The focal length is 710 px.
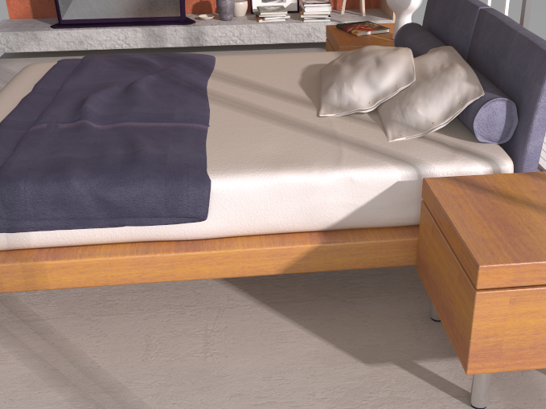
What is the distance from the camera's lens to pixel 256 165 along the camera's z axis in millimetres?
2665

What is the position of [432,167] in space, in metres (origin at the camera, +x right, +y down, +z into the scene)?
(0.59, -0.14, 2.63)

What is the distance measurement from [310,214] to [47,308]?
112 centimetres

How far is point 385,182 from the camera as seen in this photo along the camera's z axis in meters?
2.62

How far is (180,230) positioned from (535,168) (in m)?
1.39

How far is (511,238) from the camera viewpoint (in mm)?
2096

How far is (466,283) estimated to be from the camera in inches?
81.6

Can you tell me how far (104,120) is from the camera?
3.07 metres

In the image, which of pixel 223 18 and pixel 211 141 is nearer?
pixel 211 141

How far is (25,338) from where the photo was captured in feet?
8.85

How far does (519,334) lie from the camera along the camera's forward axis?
207 cm

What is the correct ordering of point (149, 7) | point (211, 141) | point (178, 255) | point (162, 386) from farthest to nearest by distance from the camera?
point (149, 7) > point (211, 141) > point (178, 255) > point (162, 386)

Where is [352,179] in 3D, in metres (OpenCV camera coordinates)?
(0.29, -0.09, 2.62)

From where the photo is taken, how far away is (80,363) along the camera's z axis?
2546 millimetres

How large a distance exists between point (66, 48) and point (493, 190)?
4912mm

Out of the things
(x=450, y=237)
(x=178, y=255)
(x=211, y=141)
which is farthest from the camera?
(x=211, y=141)

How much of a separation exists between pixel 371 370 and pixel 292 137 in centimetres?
101

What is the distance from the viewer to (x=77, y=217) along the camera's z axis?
8.42 ft

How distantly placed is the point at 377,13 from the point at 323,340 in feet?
15.8

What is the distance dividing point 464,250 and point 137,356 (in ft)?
4.03

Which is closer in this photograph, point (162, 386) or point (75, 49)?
point (162, 386)

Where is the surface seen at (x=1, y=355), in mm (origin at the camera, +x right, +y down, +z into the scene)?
(-975, 545, 2609)

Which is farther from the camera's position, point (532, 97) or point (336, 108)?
point (336, 108)
